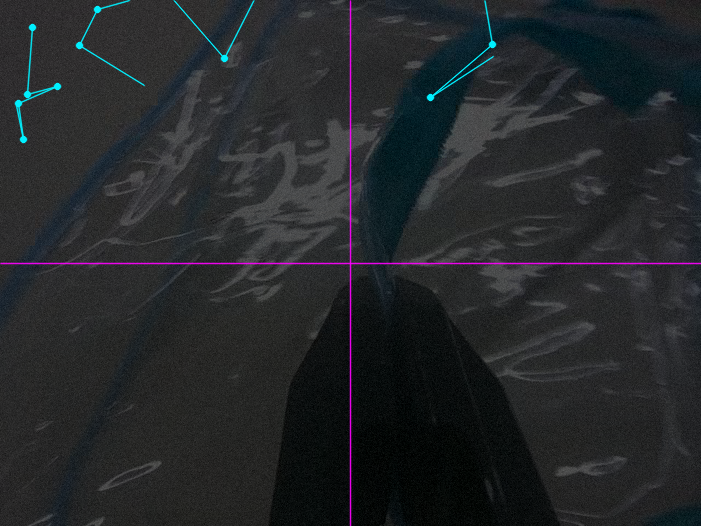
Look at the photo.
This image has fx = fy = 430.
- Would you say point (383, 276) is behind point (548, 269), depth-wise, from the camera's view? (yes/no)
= no
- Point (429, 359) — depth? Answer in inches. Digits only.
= 2.6
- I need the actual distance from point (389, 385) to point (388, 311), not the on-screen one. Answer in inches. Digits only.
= 0.7
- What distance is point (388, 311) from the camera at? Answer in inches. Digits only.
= 3.0
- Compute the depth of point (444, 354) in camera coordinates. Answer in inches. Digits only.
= 2.6
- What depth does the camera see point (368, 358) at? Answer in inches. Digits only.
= 2.6
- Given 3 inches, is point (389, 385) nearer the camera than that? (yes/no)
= yes
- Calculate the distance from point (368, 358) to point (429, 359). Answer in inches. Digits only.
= 0.4
